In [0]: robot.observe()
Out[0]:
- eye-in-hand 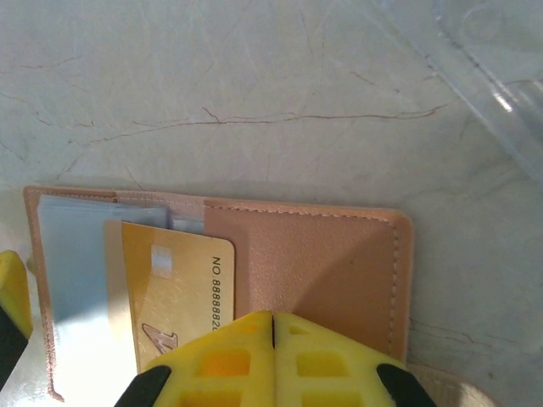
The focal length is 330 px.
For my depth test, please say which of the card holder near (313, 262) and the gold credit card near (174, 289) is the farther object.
the gold credit card
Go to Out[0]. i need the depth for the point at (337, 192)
90 millimeters, roughly.
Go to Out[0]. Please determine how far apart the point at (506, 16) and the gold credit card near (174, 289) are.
Around 117 millimeters.
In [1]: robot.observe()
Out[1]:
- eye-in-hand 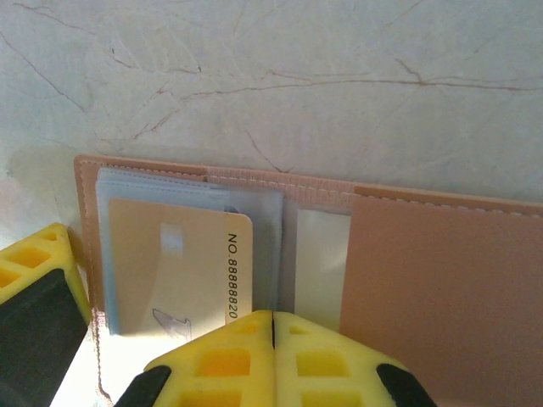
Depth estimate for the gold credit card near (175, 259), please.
110 millimeters, roughly.
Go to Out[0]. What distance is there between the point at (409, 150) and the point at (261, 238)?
About 47 millimeters apart.
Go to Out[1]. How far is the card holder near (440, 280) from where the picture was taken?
78 millimeters.
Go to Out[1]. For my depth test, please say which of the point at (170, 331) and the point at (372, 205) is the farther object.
Looks like the point at (170, 331).
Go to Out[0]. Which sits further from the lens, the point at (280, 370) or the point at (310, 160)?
The point at (310, 160), I'd say.
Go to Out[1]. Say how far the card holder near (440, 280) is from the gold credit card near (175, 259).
About 78 millimeters.
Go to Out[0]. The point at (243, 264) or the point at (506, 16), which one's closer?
I'd say the point at (506, 16).
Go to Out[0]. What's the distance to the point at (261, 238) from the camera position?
It's about 99 millimeters away.
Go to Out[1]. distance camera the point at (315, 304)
That's 94 millimeters.
